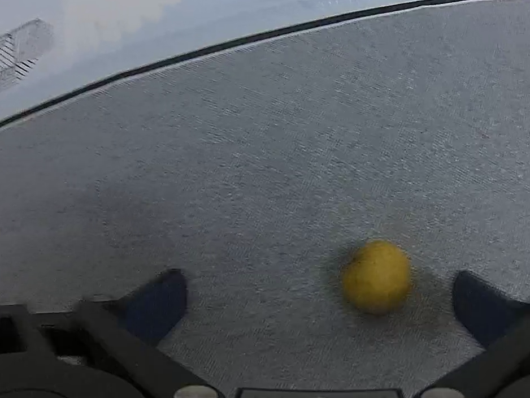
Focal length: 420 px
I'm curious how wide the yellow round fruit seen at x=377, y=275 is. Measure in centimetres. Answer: Approximately 2.5 centimeters.
